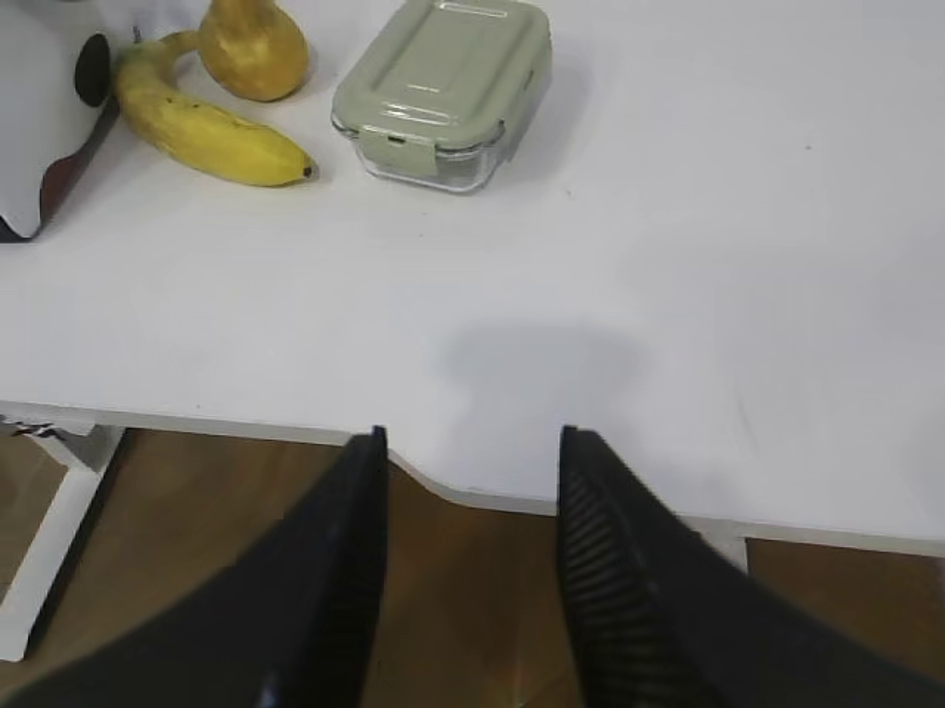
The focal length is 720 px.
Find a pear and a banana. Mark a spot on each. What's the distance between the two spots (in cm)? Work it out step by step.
Pear: pixel (254, 44), depth ≈ 47.4 cm
Banana: pixel (201, 123), depth ≈ 44.6 cm
Difference across the image ≈ 6.3 cm
Depth difference = 47.4 − 44.6 = 2.8 cm
Total distance = √(difference across the image² + depth difference²) = √(6.3² + 2.8²) = 6.9 cm
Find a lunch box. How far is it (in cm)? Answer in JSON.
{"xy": [443, 89], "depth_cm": 41.5}
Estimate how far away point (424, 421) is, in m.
0.360
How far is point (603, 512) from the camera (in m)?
0.091
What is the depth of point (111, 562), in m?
1.194
